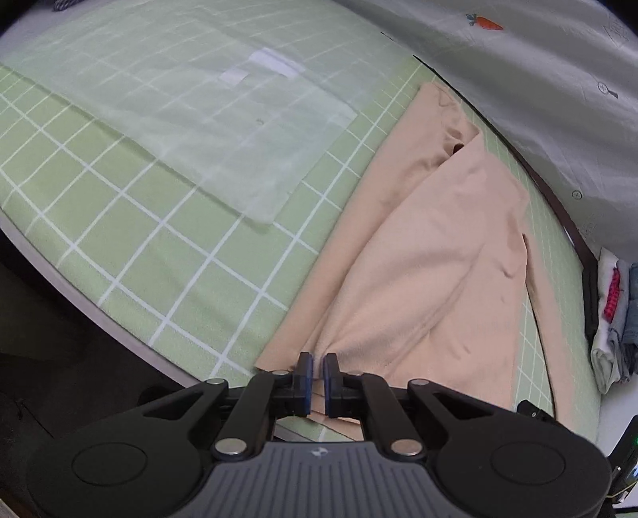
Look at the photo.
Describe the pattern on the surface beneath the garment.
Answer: It has a grid of white lines on a light green background.
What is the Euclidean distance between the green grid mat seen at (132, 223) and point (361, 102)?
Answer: 27.7cm
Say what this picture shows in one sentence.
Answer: A black two-fingered gripper is positioned at the edge of a peach-colored garment lying on a green and white gridded surface, near a translucent plastic bag or sheet.
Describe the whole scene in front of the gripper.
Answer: A peach-colored long-sleeved garment lies loosely spread on a green surface with white grid lines, with a translucent plastic bag or sheet beside it. A pale fabric with small printed pictures, including a carrot, rises behind them, and some folded fabric items are stacked at the right. The black gripper's two fingers are at the lower edge of the garment.
